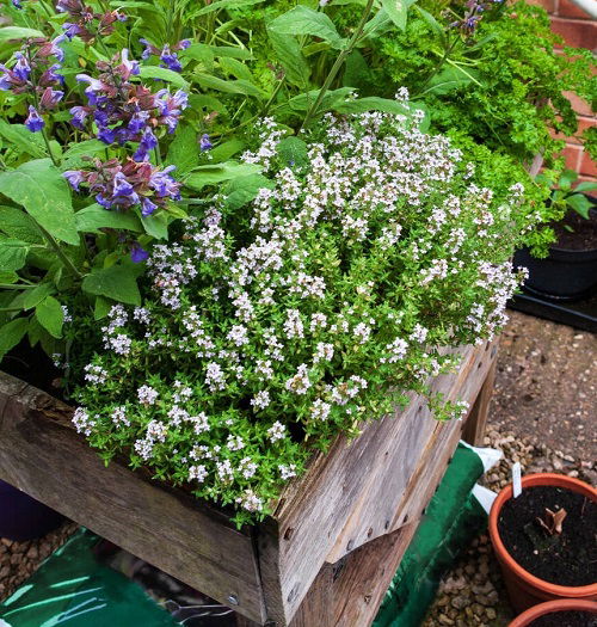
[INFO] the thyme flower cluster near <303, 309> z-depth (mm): 1192
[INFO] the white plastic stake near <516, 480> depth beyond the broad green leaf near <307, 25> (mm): 542
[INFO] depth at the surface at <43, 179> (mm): 1037
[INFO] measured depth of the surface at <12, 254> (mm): 1152
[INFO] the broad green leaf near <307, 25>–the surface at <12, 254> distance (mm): 415
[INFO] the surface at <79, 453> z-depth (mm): 1192
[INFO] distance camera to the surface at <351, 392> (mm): 1119
